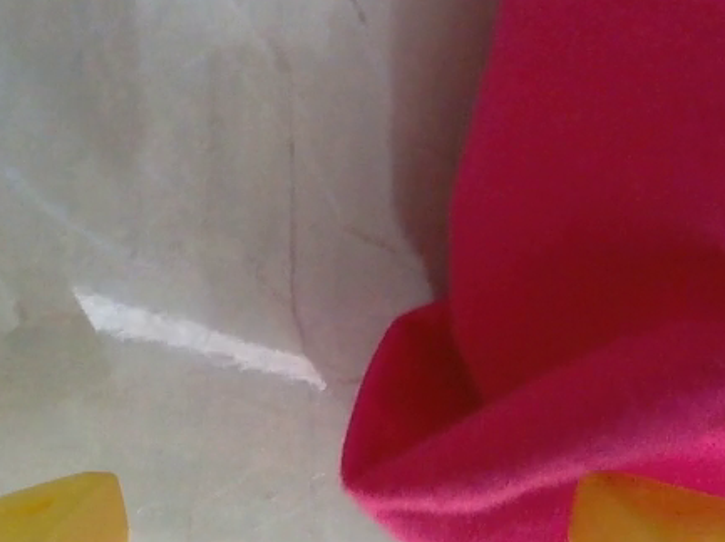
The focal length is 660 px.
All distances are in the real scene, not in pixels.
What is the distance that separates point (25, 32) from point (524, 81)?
6.1 cm

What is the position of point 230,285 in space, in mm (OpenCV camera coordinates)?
(-20, 2, 100)

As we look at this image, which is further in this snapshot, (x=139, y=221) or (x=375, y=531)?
(x=375, y=531)

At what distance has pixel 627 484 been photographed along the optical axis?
3.32 inches

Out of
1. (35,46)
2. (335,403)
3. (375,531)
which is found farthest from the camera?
(375,531)

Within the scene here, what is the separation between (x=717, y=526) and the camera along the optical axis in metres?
0.074

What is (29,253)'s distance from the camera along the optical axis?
0.281ft

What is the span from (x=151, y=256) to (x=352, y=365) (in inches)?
1.64

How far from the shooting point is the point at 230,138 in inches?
3.48

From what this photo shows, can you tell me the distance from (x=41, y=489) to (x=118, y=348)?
23 mm

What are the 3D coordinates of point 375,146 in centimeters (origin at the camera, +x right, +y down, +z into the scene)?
(0.2, -1.9, 9.7)

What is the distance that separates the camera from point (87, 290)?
3.60 inches

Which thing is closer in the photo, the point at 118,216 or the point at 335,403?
the point at 118,216

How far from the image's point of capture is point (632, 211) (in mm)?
81

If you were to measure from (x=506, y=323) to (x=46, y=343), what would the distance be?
0.216ft

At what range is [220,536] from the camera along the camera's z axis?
126 millimetres

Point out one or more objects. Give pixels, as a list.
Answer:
- t-shirt (603, 357)

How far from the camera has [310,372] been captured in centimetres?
11.4
